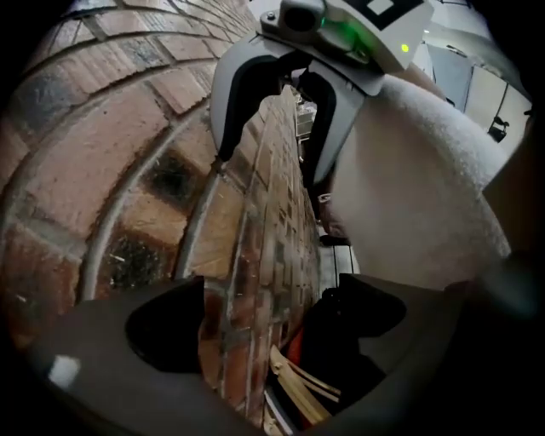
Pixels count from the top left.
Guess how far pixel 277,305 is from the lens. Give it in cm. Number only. 24.0
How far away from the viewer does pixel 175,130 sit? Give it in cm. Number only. 8.7
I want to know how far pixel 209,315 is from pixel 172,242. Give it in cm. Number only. 7.8
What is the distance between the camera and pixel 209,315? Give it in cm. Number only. 9.8
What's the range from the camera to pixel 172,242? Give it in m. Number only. 0.083
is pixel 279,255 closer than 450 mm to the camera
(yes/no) yes
